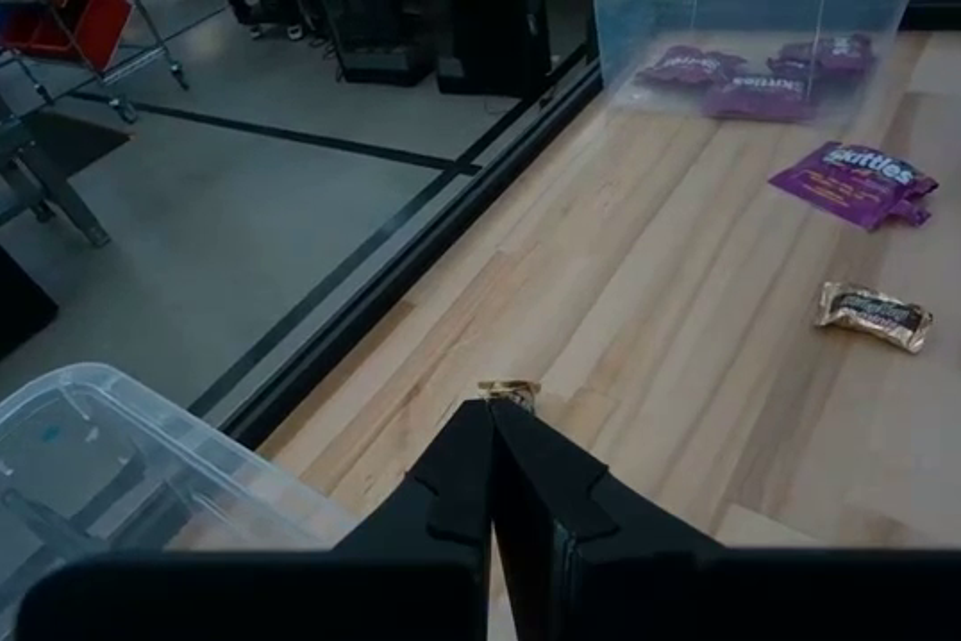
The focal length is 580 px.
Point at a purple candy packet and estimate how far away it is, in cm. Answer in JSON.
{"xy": [856, 181], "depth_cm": 39.4}
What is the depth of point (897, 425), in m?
0.284
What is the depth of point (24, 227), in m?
2.693
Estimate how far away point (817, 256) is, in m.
0.372
